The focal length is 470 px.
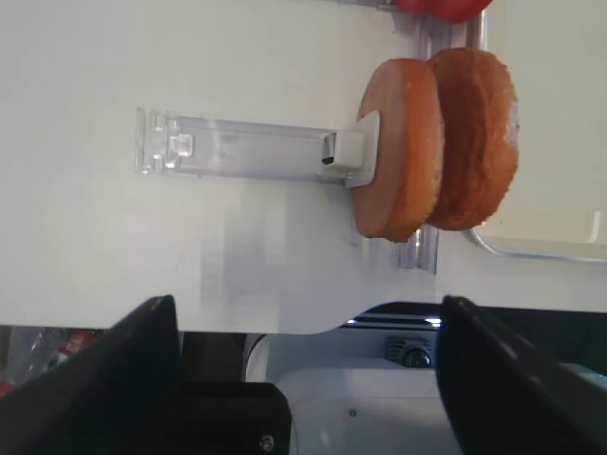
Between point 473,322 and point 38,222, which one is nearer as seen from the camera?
point 473,322

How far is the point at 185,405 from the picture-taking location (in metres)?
0.28

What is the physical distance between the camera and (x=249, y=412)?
11.22 inches

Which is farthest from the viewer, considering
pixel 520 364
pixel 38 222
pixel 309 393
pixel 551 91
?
pixel 309 393

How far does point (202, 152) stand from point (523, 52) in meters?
0.22

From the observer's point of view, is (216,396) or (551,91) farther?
(551,91)

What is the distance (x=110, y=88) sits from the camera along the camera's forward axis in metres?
0.27

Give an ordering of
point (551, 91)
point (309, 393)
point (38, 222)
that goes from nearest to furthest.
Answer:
point (38, 222)
point (551, 91)
point (309, 393)

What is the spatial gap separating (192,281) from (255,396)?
0.260ft

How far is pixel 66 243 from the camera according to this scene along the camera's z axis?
0.894 ft

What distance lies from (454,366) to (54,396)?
0.08 m

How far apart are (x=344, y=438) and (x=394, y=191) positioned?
40.5 cm

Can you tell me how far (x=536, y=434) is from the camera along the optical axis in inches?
2.95

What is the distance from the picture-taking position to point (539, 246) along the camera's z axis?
31.3 centimetres

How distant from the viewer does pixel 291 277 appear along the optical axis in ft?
0.97

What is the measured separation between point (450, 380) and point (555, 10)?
30.3cm

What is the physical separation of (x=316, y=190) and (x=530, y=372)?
0.723 feet

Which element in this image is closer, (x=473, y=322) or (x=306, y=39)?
(x=473, y=322)

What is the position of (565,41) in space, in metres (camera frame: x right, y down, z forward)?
(0.178, -0.126, 0.316)

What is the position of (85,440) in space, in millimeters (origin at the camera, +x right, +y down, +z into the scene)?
(-33, 32, 75)

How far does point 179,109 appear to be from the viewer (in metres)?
0.28

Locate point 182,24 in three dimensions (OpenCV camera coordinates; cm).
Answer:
(-7.2, -12.1, 27.7)

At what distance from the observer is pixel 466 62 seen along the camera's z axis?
0.726 ft
